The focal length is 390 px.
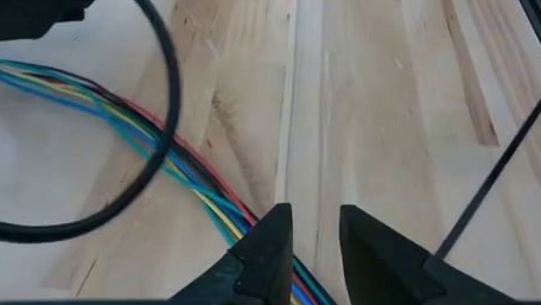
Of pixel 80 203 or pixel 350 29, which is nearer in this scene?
pixel 80 203

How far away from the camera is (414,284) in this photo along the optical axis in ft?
0.202

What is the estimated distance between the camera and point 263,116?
0.821ft

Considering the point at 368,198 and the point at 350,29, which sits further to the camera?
the point at 350,29

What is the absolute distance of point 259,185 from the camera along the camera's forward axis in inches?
8.73

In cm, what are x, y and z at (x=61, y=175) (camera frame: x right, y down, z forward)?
(-12.0, 1.3, 22.3)

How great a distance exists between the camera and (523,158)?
0.776ft

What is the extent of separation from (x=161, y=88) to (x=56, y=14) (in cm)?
8.1

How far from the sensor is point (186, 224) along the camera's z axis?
0.208 m

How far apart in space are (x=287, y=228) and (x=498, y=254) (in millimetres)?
169

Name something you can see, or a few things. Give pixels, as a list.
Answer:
- thin dark strand (494, 173)
- cables (156, 144)

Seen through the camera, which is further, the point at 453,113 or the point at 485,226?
the point at 453,113

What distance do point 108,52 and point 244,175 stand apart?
0.472 ft

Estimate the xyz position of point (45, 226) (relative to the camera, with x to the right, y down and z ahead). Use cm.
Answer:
(-11.8, 3.9, 20.4)

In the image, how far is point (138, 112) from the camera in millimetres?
248

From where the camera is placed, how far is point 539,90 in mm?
270

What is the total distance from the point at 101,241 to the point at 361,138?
0.528 ft

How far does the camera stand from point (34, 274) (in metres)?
0.191
